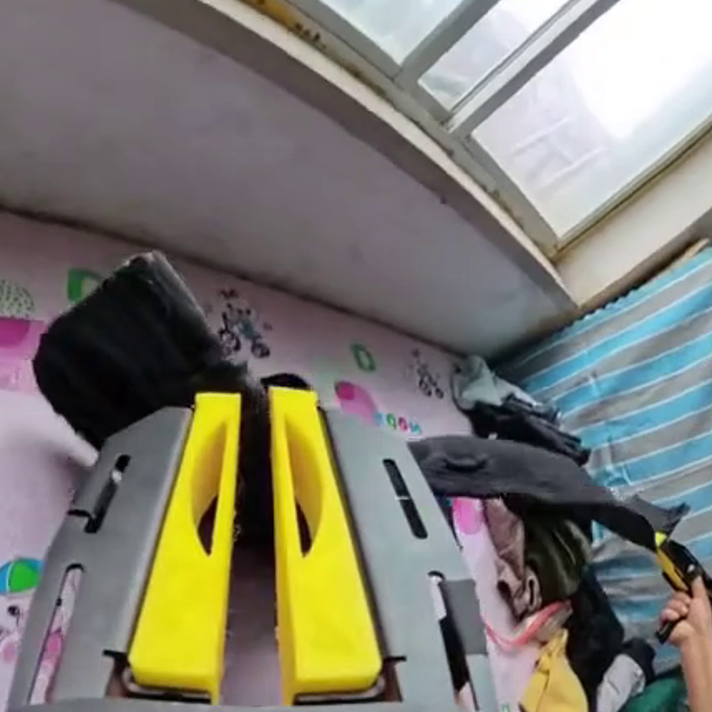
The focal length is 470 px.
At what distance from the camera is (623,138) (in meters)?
1.669

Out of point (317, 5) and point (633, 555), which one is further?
point (633, 555)

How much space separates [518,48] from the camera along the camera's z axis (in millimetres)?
1266

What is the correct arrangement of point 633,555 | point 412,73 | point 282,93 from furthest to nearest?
point 633,555, point 412,73, point 282,93

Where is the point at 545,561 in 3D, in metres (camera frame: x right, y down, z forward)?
(0.647, 0.642, 1.412)

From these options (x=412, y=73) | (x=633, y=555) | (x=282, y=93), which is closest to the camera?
(x=282, y=93)

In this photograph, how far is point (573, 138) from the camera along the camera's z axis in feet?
5.357

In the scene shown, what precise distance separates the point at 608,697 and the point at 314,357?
159.2 cm

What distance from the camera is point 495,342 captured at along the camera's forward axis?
7.141ft

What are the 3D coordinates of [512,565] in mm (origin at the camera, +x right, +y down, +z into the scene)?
(524, 642, 1393)

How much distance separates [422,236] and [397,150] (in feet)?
1.189

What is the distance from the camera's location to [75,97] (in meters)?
0.630

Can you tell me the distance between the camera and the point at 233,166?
89.7 centimetres

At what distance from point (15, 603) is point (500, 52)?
5.671ft

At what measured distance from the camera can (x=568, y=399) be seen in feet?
6.648

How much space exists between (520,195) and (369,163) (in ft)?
3.183

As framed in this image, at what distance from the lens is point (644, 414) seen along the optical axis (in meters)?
1.790

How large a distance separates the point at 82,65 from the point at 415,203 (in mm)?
816

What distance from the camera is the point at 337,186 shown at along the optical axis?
104.0cm

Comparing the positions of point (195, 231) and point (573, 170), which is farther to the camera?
point (573, 170)

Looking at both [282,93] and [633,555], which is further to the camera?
[633,555]

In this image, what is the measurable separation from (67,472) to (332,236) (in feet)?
2.816

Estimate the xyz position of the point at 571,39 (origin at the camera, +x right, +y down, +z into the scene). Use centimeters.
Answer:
(69.5, -93.9, 119.6)
